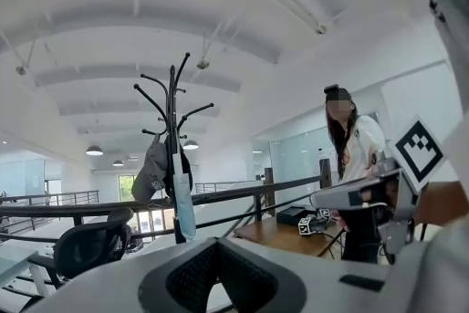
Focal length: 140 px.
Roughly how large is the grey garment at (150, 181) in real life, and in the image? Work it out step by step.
Physical size ~ 25.4 cm
Opposite edges: (142, 202), (165, 146)
Apparent size = sqrt((165 - 142)**2 + (202 - 146)**2) = 61 px
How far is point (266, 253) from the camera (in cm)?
7.4
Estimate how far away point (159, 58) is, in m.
2.426
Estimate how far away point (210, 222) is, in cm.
103.2
